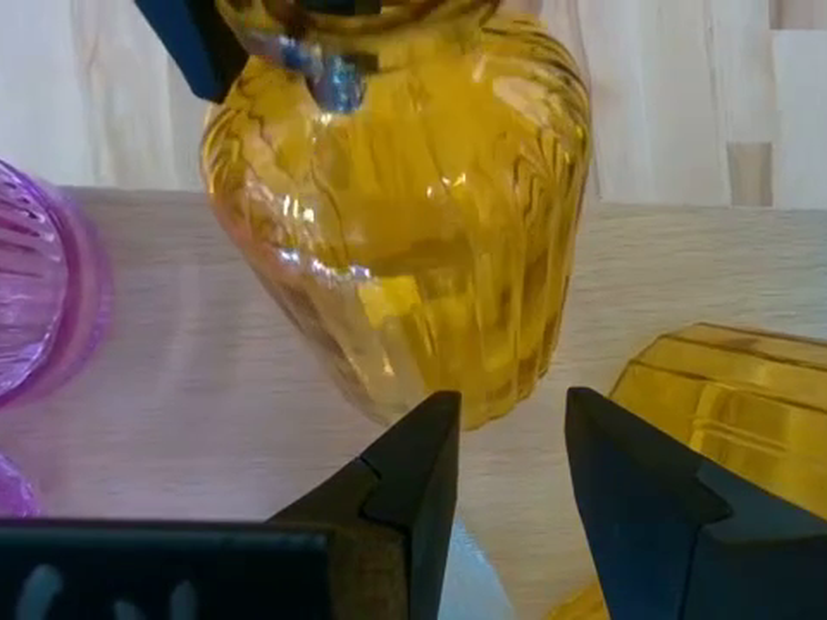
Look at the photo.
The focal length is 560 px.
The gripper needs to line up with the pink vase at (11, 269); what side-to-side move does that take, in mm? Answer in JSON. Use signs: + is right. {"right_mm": -100}
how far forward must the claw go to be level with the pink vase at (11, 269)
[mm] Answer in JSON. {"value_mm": 8}
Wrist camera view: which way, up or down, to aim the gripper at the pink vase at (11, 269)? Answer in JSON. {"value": "up"}
